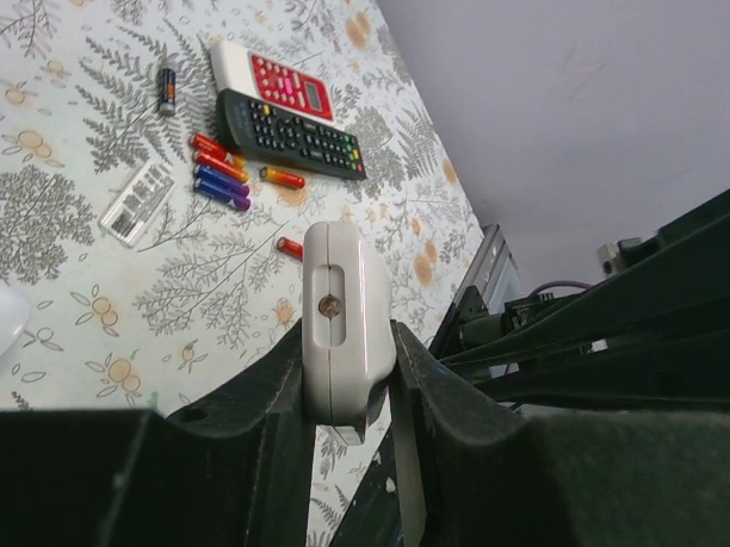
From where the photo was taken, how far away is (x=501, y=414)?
76mm

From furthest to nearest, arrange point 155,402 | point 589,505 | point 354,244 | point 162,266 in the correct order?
point 162,266
point 155,402
point 354,244
point 589,505

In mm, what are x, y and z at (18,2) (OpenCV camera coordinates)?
(-194, -151, 257)

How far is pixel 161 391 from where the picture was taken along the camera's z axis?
267mm

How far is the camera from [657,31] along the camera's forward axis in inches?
22.99

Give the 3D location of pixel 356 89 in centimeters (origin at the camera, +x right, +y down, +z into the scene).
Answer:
(-1.0, -21.2, 53.9)

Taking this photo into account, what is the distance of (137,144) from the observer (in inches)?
11.59

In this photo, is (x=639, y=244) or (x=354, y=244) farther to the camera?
(x=639, y=244)

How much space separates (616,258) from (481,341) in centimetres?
36.9

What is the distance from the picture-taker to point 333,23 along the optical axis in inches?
21.13

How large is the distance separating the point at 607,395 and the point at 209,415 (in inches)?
5.09

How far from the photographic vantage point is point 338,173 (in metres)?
0.45

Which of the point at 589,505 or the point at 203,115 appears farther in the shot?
the point at 203,115

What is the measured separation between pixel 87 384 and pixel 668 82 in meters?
0.72

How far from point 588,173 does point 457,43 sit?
0.27 metres

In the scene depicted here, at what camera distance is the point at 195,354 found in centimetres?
29.0

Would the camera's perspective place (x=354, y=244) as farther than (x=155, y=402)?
No

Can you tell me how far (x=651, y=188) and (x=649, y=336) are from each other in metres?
0.63

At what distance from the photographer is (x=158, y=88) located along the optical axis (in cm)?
31.8

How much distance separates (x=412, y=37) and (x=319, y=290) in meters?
0.70

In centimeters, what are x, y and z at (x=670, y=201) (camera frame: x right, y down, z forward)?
(43.9, -10.3, 66.9)

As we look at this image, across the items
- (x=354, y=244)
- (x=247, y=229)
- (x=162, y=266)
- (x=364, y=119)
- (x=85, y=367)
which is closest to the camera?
(x=354, y=244)

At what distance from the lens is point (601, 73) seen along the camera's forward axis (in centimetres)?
62.9
